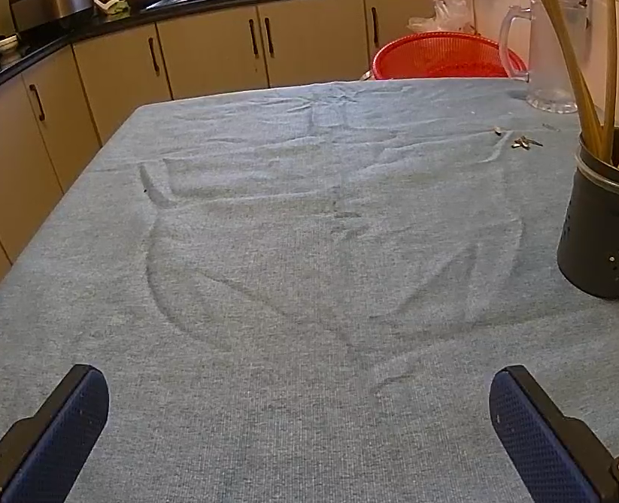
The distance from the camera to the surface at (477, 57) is 99.8 centimeters.
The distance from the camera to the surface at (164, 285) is 33.9 centimeters.
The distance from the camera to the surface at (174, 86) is 158.4 centimeters.
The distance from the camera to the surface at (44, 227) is 42.0 centimeters.
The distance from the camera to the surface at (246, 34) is 147.6 centimeters.
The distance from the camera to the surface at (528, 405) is 9.0 centimeters.
